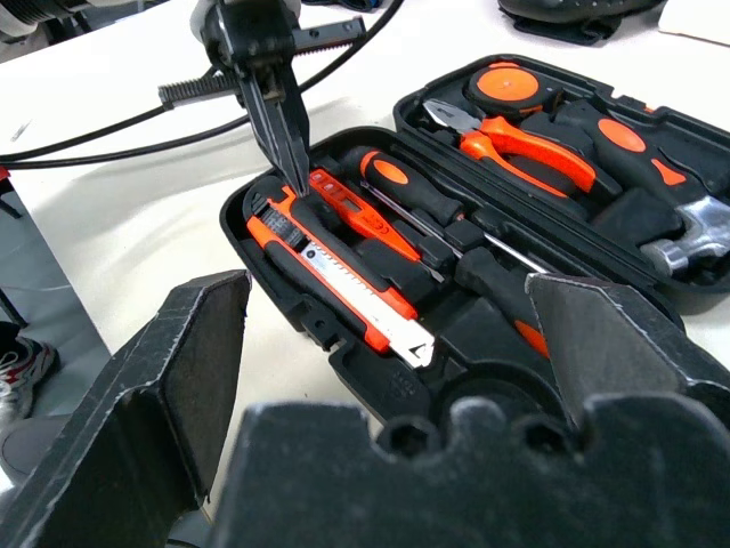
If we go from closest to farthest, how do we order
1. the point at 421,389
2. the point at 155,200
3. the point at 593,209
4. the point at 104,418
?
the point at 104,418 < the point at 421,389 < the point at 593,209 < the point at 155,200

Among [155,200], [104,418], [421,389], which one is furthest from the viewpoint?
[155,200]

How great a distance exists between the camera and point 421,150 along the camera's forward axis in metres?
0.30

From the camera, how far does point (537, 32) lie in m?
0.44

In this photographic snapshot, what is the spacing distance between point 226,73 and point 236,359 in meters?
0.22

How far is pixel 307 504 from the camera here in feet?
0.13

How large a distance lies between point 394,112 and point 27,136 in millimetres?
338

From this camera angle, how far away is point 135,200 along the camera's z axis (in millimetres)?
338

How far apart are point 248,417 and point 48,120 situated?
0.50 meters

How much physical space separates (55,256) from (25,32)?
14.0cm

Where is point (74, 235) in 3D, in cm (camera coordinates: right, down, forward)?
(-20.7, -2.6, 32.2)

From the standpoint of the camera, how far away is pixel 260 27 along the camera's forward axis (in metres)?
0.23

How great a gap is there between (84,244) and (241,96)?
0.518 ft

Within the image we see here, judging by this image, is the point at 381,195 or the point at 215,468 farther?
the point at 381,195

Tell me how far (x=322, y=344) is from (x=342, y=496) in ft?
0.60

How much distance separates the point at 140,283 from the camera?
0.942 feet

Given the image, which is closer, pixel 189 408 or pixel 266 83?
pixel 189 408

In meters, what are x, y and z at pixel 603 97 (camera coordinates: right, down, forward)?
(0.167, -0.122, 0.318)

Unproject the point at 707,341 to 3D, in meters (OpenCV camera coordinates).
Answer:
(0.164, 0.033, 0.218)

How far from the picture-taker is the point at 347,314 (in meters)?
0.23

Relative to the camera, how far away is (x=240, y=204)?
0.29m

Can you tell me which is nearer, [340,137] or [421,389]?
[421,389]

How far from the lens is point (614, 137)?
0.945ft
